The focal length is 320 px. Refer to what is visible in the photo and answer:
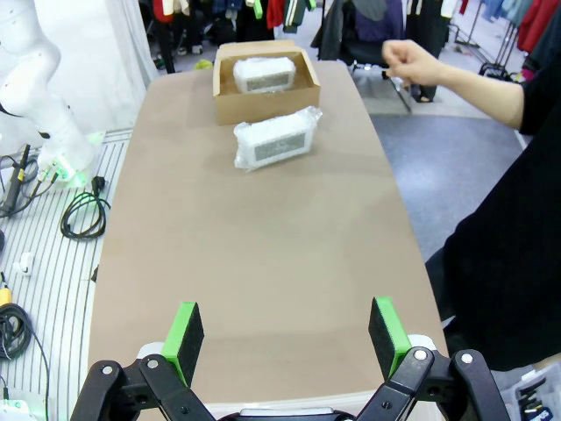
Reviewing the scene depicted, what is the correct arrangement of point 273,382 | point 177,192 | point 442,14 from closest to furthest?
point 273,382 → point 177,192 → point 442,14

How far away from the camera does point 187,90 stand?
32.60 inches

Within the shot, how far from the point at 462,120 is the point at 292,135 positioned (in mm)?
2214

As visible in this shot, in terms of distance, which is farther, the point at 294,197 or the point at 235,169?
the point at 235,169

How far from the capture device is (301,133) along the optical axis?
24.49 inches

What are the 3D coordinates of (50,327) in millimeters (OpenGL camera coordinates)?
(-547, -263, -587)

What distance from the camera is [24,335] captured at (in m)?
0.548

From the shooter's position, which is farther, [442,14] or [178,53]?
[178,53]

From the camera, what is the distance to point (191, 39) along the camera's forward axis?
2539mm

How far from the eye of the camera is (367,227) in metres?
0.575

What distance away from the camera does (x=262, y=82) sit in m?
0.759

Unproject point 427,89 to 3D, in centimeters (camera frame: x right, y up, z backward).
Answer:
(114.8, 99.9, -218.3)

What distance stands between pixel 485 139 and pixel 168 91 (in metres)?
2.307

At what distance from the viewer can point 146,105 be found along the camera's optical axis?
2.614 feet

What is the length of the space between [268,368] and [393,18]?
2.428m

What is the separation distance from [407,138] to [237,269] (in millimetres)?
1882

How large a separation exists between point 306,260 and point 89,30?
1.754 metres

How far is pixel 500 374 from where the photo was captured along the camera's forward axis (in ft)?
3.818

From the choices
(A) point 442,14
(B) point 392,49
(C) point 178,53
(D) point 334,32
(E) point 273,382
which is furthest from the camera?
(C) point 178,53

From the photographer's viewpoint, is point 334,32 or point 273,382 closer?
point 273,382

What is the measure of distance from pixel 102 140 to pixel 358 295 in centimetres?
90.3

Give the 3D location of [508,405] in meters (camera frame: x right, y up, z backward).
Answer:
(1.023, -0.845, -0.977)

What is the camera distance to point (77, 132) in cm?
78.4
